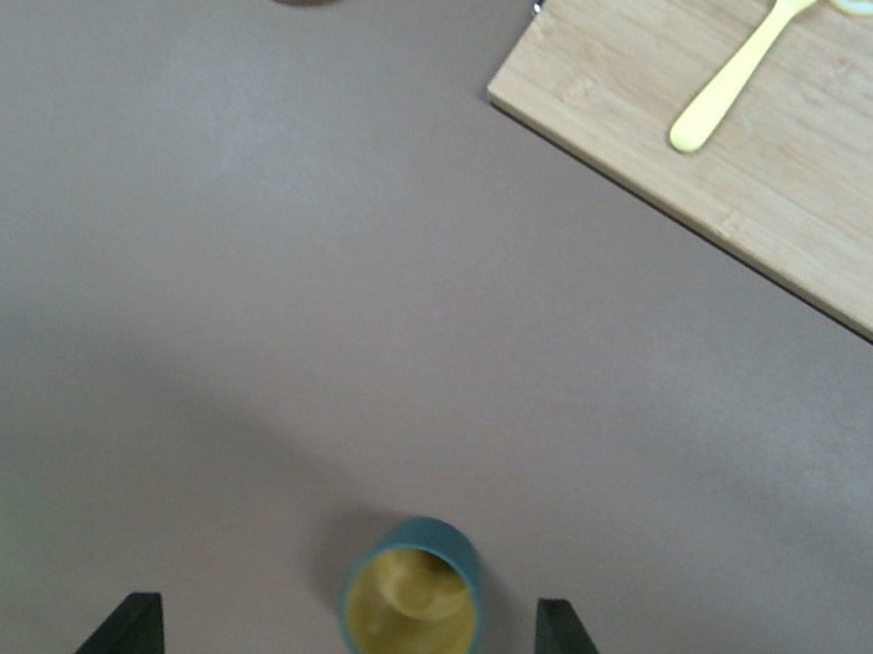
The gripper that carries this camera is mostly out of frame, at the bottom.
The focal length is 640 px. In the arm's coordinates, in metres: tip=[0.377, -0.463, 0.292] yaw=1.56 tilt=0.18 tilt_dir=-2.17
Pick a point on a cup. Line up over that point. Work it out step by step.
Cup: at (409, 605)
Spot straight below the gripper: (438, 482)
Offset right in the image ≈ -0.023 m
Offset up in the image ≈ -0.089 m
Image right, in the arm's axes = (cos(yaw), sin(yaw)) = (cos(1.56), sin(1.56)) = (0.011, 1.000)
Image up, in the arm's axes = (-sin(yaw), cos(yaw)) = (-1.000, 0.011)
Move = offset right × image right + offset up × image up = -0.023 × (0.011, 1.000) + (-0.089) × (-1.000, 0.011) = (0.089, -0.024) m
Target = tip + move = (0.377, -0.463) + (0.089, -0.024) = (0.466, -0.487) m
Distance to move = √(0.089² + (-0.024)²) = 0.092 m
Lined up before the move (within 0.02 m)? 0.092 ≥ 0.02, so no
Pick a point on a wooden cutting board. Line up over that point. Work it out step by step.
Wooden cutting board: at (798, 185)
Spot straight below the gripper: (438, 482)
Offset right in the image ≈ 0.238 m
Offset up in the image ≈ 0.192 m
Image right, in the arm's axes = (cos(yaw), sin(yaw)) = (cos(1.56), sin(1.56)) = (0.011, 1.000)
Image up, in the arm's axes = (-sin(yaw), cos(yaw)) = (-1.000, 0.011)
Move = offset right × image right + offset up × image up = 0.238 × (0.011, 1.000) + 0.192 × (-1.000, 0.011) = (-0.189, 0.240) m
Target = tip + move = (0.377, -0.463) + (-0.189, 0.240) = (0.188, -0.223) m
Distance to move = √((-0.189)² + 0.240²) = 0.305 m
Lined up before the move (within 0.02 m)? 0.305 ≥ 0.02, so no
